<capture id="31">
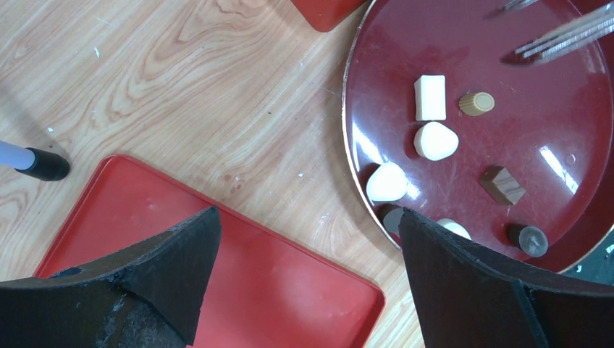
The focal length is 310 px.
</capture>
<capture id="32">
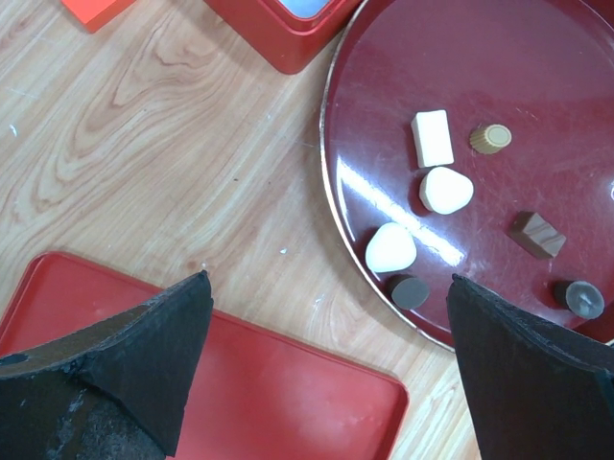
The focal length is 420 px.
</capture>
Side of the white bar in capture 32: right.
